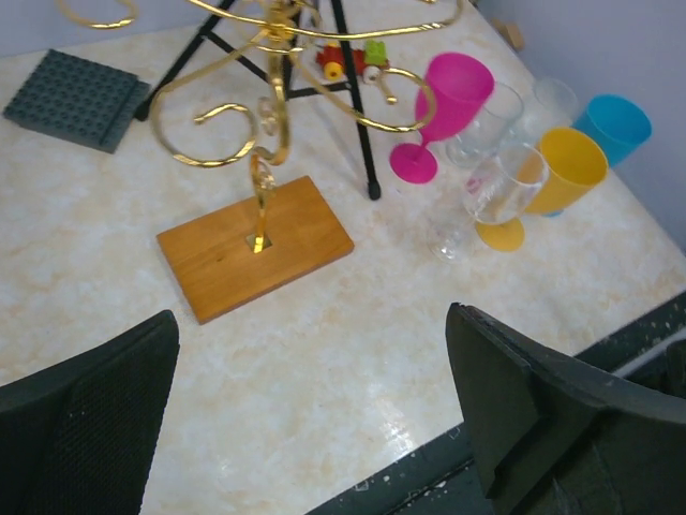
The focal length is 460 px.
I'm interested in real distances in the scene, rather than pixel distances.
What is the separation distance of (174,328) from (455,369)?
0.09 m

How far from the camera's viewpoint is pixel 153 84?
2.158 ft

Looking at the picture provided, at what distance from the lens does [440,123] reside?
0.58 meters

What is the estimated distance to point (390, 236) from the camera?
0.63 metres

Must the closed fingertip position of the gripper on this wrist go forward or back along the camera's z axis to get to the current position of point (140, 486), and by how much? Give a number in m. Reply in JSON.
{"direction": "back", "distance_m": 0.037}

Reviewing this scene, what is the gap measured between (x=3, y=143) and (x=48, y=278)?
0.679 feet

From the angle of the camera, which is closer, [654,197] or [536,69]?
[654,197]

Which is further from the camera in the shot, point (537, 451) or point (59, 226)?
point (59, 226)

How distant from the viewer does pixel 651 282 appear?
69.4cm

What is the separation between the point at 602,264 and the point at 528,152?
28.5 cm

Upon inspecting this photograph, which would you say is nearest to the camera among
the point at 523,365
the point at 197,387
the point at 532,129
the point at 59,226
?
the point at 523,365

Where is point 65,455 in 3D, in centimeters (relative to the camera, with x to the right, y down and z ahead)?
(-4.8, 3.4, 7.7)

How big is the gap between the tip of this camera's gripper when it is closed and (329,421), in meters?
0.39

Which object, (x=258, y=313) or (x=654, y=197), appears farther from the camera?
(x=654, y=197)

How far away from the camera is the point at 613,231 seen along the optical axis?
0.72m

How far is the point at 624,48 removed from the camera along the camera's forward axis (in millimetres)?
776

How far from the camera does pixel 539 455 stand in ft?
0.30

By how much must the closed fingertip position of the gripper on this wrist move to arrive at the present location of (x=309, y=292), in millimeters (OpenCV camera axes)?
(-34, 24, 420)

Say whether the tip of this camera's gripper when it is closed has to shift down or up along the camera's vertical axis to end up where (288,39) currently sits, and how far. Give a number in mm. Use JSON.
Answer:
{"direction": "up", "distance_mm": 166}

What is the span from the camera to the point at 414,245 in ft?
2.08

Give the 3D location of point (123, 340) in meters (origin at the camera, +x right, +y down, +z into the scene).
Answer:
(-0.054, 0.020, 0.111)

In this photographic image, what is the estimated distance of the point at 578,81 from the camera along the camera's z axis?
86.3 centimetres

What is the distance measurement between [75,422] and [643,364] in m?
0.70

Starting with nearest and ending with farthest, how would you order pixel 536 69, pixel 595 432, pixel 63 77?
pixel 595 432 < pixel 63 77 < pixel 536 69

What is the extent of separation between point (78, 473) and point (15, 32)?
0.75 meters

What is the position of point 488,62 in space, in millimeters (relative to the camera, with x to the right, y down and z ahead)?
(259, -349, 841)

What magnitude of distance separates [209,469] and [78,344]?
193 mm
